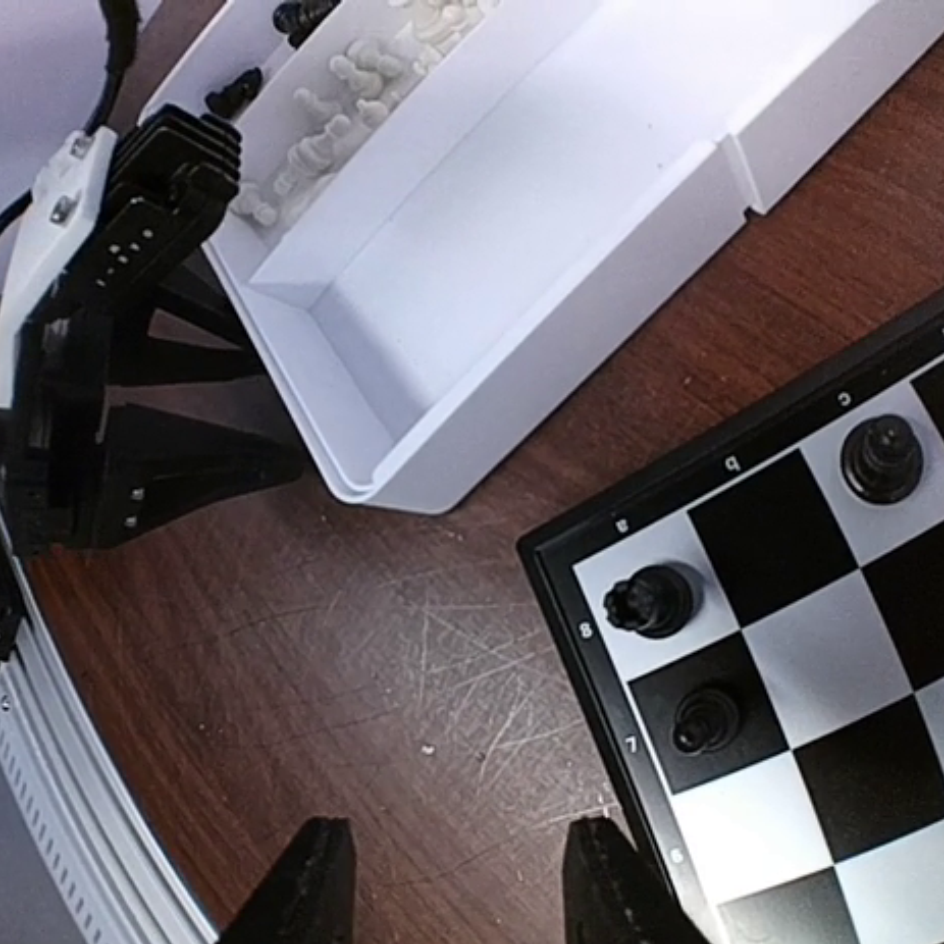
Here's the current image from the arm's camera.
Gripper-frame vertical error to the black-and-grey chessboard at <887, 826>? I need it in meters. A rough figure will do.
0.03 m down
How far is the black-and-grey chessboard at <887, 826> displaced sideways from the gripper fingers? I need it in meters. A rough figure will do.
0.10 m to the right
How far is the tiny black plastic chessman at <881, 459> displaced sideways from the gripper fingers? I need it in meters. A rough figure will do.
0.09 m to the right
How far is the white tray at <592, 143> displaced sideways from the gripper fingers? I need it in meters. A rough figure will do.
0.04 m to the right
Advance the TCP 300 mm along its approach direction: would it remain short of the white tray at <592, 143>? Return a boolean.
False
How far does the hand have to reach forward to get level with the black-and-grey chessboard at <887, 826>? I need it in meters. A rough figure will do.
0.02 m
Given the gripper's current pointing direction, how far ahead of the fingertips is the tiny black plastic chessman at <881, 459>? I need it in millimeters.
60 mm
